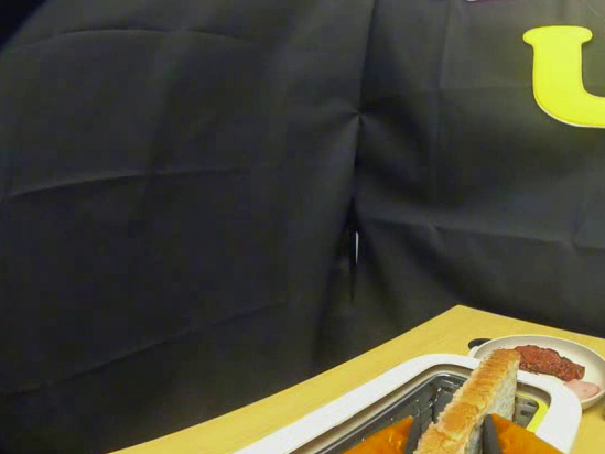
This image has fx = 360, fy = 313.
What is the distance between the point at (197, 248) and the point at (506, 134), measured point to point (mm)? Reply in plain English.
My estimate is 748 millimetres.
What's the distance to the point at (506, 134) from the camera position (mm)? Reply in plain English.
687 millimetres.
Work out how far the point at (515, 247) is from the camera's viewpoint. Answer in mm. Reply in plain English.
About 661 millimetres.
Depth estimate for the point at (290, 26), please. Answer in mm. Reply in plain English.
That's 883 millimetres.
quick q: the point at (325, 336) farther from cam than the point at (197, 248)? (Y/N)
Y.
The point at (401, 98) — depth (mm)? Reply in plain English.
I'd estimate 936 millimetres.
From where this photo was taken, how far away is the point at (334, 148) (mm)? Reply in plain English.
Around 1005 millimetres.
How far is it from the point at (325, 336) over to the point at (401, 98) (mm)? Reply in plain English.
The distance is about 808 millimetres.
